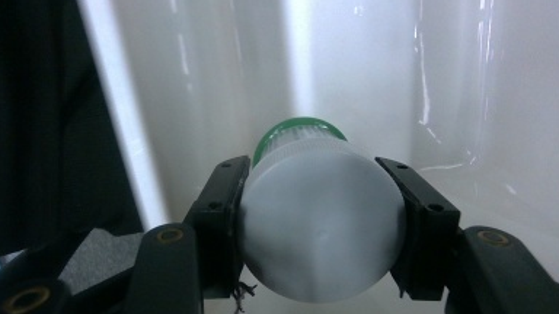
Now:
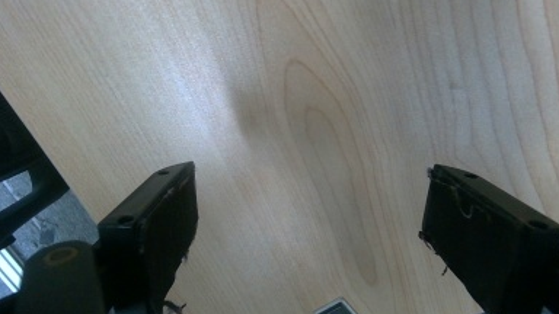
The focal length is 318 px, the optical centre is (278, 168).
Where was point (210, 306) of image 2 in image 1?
out of view
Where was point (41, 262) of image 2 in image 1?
on the gripper
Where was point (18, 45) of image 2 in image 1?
hidden
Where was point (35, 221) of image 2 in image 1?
hidden
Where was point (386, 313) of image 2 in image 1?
out of view
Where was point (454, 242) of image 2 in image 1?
on the gripper
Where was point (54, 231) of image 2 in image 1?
hidden
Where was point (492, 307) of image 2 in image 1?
on the gripper
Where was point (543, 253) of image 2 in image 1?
on the gripper
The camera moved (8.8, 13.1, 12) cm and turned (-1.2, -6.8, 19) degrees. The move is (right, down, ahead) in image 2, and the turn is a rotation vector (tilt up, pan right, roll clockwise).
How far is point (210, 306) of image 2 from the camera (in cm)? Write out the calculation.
Match in image 1: out of view, so can't triangulate
Estimated depth ≈ 18.1 cm
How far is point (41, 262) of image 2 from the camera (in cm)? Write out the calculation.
Match in image 1: it moves with the camera, so can't triangulate
Estimated depth ≈ 6.1 cm
